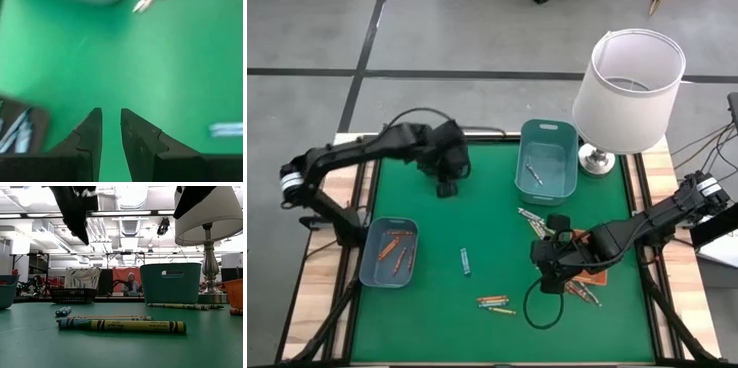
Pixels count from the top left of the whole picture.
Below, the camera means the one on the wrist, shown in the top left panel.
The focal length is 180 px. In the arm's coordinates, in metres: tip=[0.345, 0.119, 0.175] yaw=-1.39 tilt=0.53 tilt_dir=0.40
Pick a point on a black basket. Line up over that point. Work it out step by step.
Black basket: pixel (0, 128)
Going straight down, the gripper lands at: (116, 115)
Offset right in the image ≈ -0.191 m
Offset up in the image ≈ -0.021 m
Image right, in the arm's axes = (cos(yaw), sin(yaw)) = (cos(-1.39), sin(-1.39)) = (0.180, -0.984)
Image up, in the arm's axes = (-sin(yaw), cos(yaw)) = (0.984, 0.180)
Move = offset right * image right + offset up * image up = -0.191 * (0.180, -0.984) + (-0.021) * (0.984, 0.180) = (-0.055, 0.184) m
New position = tip + move = (0.345, 0.119) + (-0.055, 0.184) = (0.290, 0.303) m
Length of the move = sqrt((-0.055)^2 + 0.184^2) = 0.192 m
Lined up before the move (within 0.02 m)? 0.192 >= 0.02, so no
